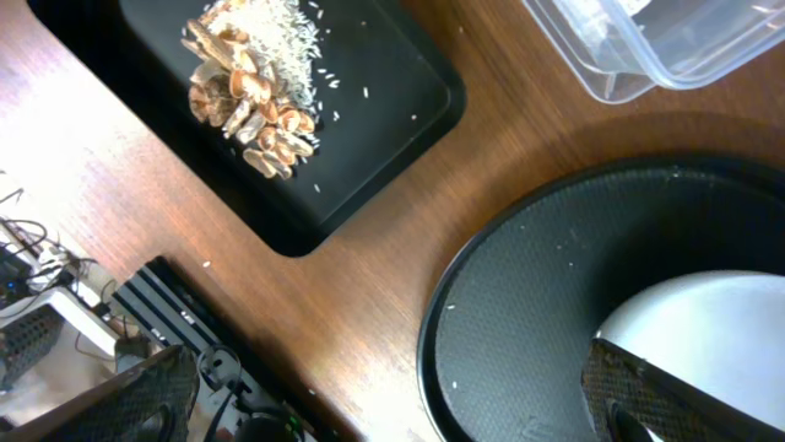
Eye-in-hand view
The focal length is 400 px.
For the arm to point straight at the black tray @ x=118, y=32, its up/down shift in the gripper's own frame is 7.0 cm up.
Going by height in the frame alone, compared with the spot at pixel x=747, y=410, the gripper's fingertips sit higher.
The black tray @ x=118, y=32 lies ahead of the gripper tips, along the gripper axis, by 27.0 cm.
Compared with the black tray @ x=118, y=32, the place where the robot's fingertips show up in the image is lower.
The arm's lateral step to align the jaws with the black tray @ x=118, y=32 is 21.5 cm left.
